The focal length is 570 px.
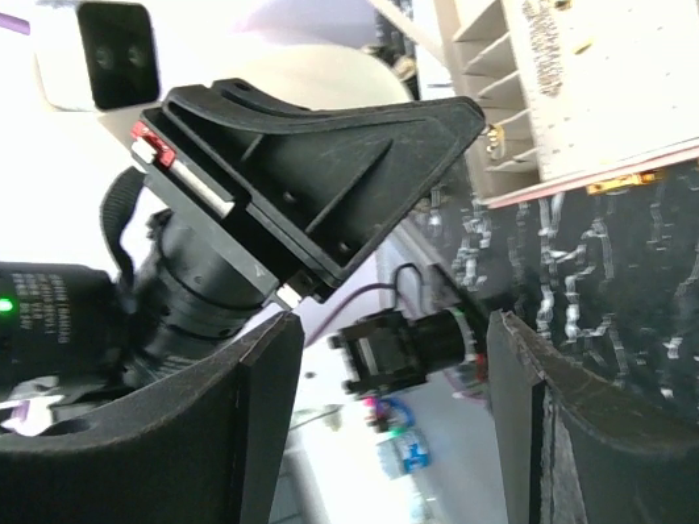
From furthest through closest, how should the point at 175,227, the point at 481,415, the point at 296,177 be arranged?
the point at 481,415 → the point at 175,227 → the point at 296,177

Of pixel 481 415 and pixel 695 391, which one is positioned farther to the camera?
pixel 481 415

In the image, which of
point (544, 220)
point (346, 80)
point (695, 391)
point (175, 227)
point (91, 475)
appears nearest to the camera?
point (91, 475)

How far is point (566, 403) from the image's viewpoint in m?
0.080

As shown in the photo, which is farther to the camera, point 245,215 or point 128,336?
point 128,336

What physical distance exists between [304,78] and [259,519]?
475 millimetres

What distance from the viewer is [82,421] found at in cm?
8.5

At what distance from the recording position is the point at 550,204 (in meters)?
0.412

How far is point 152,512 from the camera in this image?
6.9cm

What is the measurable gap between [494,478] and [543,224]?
376 mm

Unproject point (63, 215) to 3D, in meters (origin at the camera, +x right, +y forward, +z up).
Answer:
(-0.344, 0.739, 0.057)

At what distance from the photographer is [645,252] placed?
32.6 centimetres

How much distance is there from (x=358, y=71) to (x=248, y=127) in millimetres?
353

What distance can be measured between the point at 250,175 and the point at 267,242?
27mm

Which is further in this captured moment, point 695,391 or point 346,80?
point 346,80

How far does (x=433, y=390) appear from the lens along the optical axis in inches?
32.38

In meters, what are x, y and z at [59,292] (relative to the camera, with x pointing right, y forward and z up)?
(-0.115, 0.244, -0.012)

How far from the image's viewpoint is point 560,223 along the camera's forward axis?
408mm

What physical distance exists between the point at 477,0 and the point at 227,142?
0.584ft

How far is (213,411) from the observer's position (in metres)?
0.089

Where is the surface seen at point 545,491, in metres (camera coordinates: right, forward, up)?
(0.030, 0.083, -0.035)

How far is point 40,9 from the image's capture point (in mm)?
229

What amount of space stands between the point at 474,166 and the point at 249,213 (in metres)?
0.160
